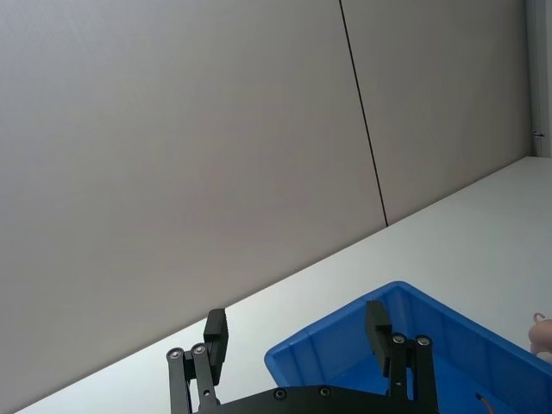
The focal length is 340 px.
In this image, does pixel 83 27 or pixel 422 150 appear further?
pixel 422 150

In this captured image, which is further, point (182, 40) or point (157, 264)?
point (157, 264)

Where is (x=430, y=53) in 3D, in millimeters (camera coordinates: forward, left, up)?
(645, -294, 284)

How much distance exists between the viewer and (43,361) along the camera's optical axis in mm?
481

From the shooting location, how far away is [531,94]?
29.78 inches

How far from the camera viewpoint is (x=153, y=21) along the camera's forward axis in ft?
1.523

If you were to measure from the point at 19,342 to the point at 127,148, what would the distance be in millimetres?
306

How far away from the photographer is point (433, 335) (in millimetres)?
351

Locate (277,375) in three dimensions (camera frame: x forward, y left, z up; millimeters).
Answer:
(309, 0, -158)

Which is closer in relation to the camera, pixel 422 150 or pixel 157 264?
pixel 157 264

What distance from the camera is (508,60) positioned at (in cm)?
72.3

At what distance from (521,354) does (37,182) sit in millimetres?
554

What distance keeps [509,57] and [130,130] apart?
2.540 ft

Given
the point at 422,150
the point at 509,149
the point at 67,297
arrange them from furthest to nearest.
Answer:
the point at 509,149
the point at 422,150
the point at 67,297

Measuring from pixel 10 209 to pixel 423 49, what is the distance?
0.719 m

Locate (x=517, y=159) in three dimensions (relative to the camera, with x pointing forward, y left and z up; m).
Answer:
(0.790, -0.564, 0.101)

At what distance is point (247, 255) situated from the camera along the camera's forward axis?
576 millimetres

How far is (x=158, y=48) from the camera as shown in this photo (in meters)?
0.472

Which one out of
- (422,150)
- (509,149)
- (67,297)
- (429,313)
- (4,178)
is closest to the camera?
(429,313)

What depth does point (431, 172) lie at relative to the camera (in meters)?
0.700

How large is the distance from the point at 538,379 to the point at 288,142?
432 mm

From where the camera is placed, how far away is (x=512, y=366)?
0.267 metres

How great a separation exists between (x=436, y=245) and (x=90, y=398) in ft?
1.838
